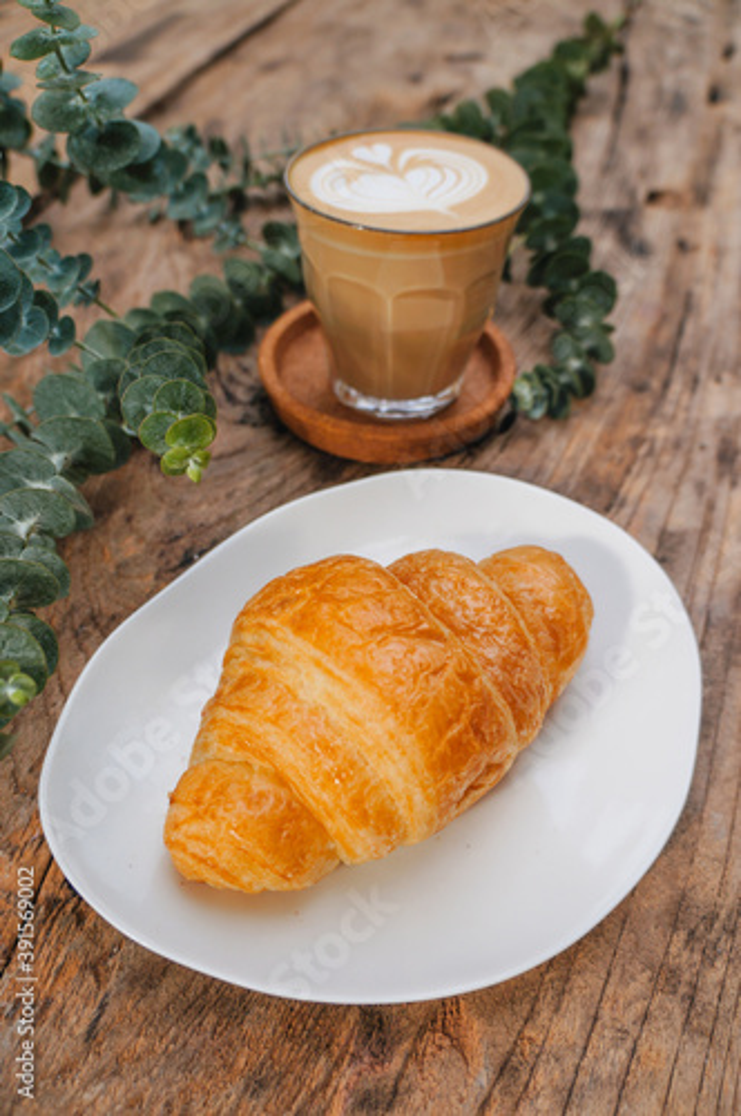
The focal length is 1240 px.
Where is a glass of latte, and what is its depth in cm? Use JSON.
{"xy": [402, 260], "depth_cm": 42.9}
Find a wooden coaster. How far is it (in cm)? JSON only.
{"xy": [362, 431], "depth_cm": 46.4}
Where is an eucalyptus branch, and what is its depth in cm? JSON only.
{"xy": [554, 210], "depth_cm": 56.6}
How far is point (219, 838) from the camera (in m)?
0.335
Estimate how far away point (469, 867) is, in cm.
35.5
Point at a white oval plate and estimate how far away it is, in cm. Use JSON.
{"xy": [447, 876], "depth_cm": 35.3}
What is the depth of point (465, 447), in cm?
48.5
